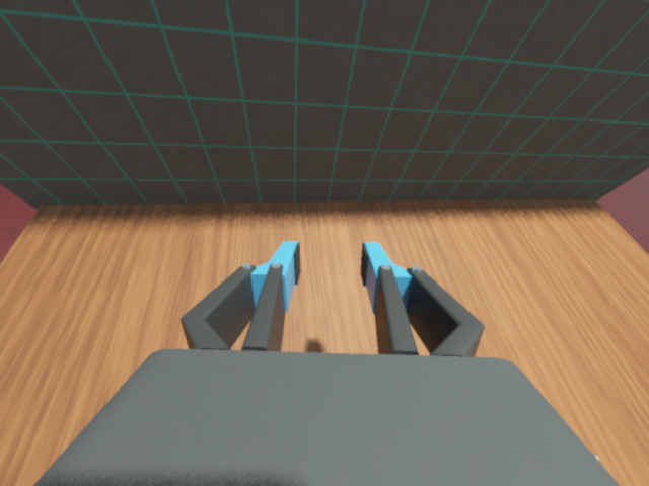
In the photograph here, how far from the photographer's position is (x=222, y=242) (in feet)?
0.990

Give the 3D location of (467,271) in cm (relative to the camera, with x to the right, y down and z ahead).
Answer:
(19.7, 4.0, 32.1)

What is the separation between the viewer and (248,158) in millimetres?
279

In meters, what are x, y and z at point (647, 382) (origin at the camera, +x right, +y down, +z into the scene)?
(0.370, 0.160, 0.268)

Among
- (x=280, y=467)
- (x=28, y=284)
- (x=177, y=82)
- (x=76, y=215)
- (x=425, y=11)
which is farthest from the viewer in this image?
(x=76, y=215)

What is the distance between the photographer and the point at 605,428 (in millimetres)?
237

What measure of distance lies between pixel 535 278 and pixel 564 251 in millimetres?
90

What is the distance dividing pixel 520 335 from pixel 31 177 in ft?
1.966

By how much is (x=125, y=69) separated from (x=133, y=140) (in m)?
0.071

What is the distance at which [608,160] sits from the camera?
356 millimetres

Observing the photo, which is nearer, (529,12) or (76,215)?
(529,12)

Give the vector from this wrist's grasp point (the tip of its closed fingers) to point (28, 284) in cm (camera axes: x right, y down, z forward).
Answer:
(-31.9, 3.4, 8.9)

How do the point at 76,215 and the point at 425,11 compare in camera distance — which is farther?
the point at 76,215

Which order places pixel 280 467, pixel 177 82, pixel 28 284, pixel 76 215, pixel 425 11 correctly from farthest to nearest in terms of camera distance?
pixel 76 215
pixel 28 284
pixel 177 82
pixel 425 11
pixel 280 467

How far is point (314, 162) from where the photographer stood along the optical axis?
11.61 inches

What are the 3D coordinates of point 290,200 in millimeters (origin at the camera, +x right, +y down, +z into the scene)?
(-51, -63, 349)

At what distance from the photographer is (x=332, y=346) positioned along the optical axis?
0.249 metres

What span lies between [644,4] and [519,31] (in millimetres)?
102

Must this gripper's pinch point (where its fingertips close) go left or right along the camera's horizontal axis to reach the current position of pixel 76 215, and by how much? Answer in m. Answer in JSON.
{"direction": "left", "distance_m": 0.321}

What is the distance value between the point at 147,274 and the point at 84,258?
76mm

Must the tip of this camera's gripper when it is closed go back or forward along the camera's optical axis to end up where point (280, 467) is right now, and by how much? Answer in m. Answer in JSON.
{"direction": "back", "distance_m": 0.120}

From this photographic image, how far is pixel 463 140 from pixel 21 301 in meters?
0.523

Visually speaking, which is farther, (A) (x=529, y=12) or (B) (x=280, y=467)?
(A) (x=529, y=12)

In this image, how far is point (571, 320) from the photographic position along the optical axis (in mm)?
299

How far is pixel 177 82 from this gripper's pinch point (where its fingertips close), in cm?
20.6

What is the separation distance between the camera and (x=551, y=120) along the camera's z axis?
284 millimetres

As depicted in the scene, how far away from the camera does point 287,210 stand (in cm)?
34.3
